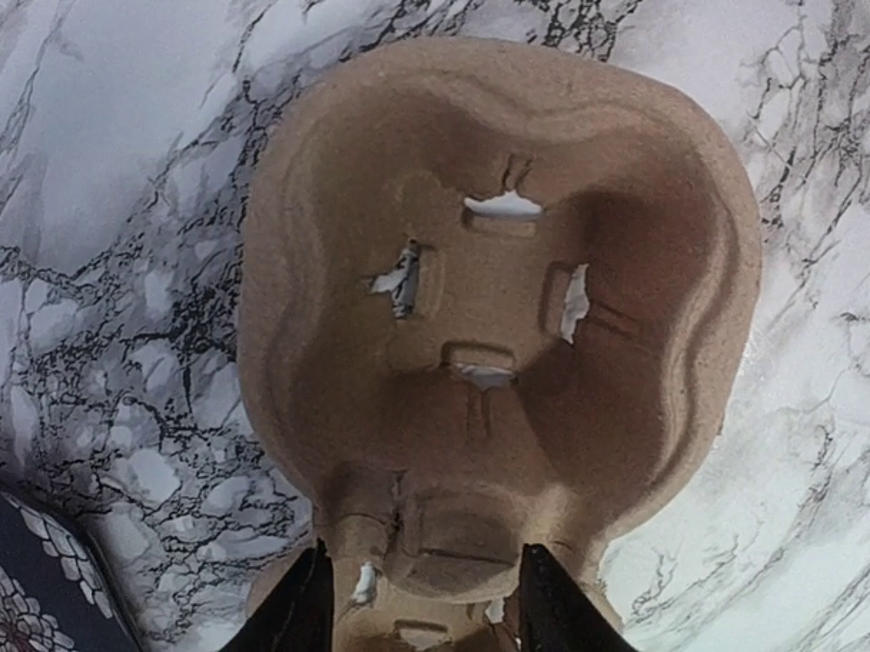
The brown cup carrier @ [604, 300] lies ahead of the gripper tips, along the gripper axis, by 4.6 cm.
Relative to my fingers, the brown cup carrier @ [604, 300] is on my right.
